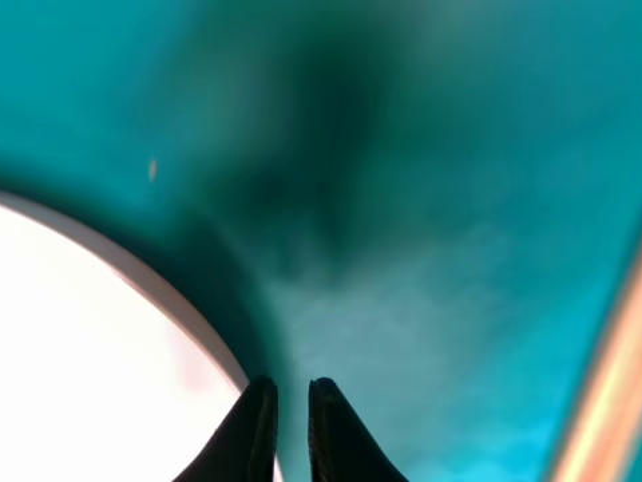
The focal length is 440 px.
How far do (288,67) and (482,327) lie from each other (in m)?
0.078

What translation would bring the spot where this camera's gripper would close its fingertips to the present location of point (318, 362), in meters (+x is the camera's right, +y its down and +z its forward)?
(0.006, -0.001, 0.024)

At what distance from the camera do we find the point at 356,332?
11.5 centimetres

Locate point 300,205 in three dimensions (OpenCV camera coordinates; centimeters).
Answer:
(-0.5, -0.8, 10.2)

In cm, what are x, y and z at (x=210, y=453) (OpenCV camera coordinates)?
(-1.6, 3.0, 6.0)

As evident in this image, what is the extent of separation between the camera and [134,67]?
0.091 meters

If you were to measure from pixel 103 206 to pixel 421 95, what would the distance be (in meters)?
0.079

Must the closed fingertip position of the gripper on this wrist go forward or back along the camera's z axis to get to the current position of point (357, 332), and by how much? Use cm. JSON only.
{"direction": "forward", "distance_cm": 2.0}

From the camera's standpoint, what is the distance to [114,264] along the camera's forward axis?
4.12 inches

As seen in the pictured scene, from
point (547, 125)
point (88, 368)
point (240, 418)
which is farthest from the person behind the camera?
point (88, 368)

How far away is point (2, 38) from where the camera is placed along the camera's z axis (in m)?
0.090

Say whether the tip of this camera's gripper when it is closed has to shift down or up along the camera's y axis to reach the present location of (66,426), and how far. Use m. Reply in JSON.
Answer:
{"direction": "down", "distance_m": 0.021}

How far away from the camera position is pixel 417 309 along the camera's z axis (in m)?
0.112

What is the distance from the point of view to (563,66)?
0.291 ft

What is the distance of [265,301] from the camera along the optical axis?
0.113 meters

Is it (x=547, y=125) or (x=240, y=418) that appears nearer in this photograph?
(x=240, y=418)

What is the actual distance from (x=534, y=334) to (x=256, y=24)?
9.9 centimetres

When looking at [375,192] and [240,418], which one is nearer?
[240,418]

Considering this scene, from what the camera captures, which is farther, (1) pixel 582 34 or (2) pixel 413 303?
(2) pixel 413 303

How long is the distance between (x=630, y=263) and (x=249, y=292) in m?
0.091

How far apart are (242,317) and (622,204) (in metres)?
0.093

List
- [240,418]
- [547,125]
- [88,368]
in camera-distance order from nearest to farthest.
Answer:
1. [240,418]
2. [547,125]
3. [88,368]

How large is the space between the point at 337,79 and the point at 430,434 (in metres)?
0.101

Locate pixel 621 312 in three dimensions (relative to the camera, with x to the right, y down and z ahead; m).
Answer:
(0.073, 0.017, 0.109)

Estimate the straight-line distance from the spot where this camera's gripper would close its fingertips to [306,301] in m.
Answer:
0.026

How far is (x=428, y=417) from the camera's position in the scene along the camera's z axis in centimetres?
12.5

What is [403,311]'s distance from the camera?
112 millimetres
